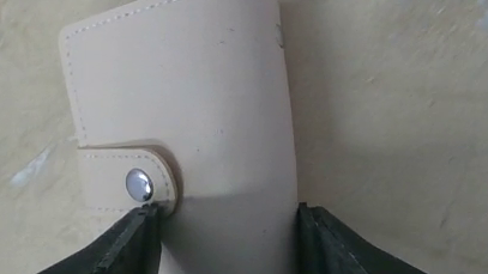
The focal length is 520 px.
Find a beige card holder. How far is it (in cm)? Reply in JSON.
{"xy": [173, 61], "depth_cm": 14.4}
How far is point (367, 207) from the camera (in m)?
0.158
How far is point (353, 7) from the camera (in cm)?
16.1
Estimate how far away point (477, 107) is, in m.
0.146
